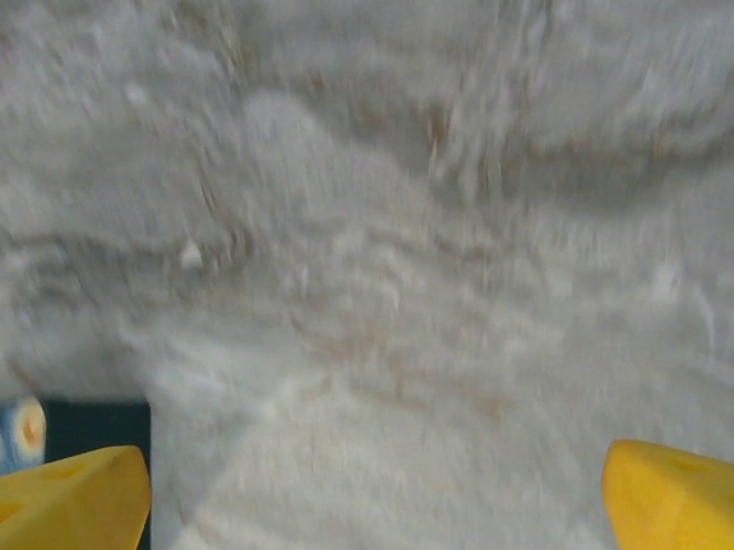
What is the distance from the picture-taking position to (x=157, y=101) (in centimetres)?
42.6

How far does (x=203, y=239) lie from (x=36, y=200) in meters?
0.232

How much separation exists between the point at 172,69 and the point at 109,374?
0.258 metres

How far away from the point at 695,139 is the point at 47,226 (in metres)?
0.506

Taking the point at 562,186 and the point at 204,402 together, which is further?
the point at 204,402

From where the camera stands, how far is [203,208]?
0.373 metres

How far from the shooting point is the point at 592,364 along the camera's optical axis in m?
0.233

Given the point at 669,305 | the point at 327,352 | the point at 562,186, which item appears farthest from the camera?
the point at 327,352

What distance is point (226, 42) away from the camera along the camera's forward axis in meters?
0.401

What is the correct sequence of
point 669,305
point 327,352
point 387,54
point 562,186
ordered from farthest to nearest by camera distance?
point 387,54 > point 327,352 > point 562,186 > point 669,305

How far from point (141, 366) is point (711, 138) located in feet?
1.247

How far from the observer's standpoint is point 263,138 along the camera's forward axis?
36.0 centimetres

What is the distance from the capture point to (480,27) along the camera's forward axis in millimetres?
298

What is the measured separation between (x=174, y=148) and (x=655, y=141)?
1.115ft

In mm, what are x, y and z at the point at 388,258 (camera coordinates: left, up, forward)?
(-13, 10, 294)

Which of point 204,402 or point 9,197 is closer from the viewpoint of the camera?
point 204,402

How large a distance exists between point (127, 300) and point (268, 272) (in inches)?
5.40

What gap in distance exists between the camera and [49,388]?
411 millimetres

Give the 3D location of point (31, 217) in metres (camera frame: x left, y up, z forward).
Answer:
(0.321, 0.055, 0.476)

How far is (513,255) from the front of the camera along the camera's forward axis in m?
0.261

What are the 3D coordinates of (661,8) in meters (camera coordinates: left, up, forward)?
(-0.150, 0.136, 0.251)

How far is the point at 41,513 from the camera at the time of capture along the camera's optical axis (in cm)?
6.7
